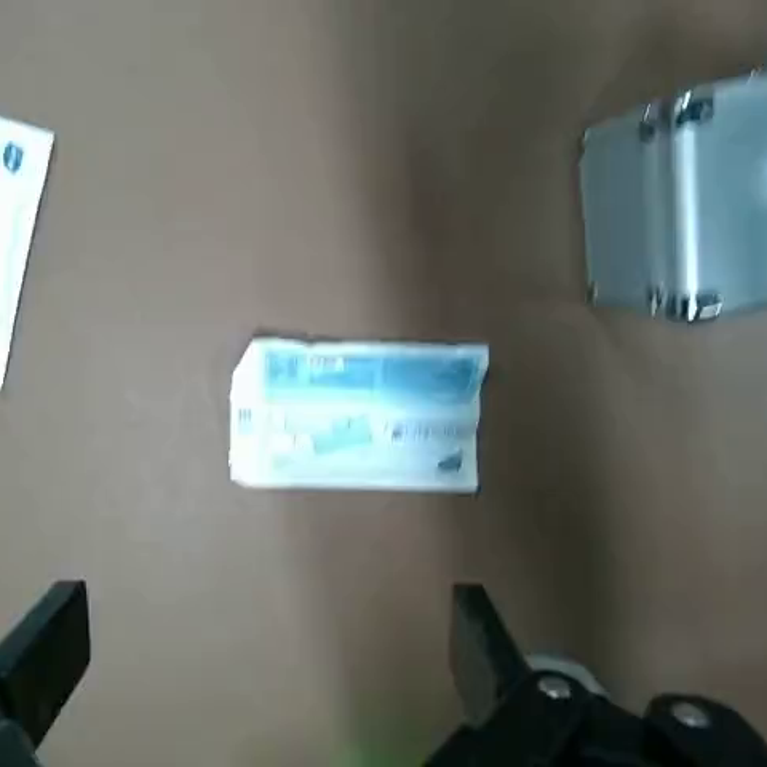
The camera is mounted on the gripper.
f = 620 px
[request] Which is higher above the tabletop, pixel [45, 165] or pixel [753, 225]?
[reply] pixel [753, 225]
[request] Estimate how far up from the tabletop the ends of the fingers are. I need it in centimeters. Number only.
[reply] 44.4
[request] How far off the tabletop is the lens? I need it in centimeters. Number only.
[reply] 58.5
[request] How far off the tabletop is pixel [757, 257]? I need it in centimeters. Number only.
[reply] 15.7
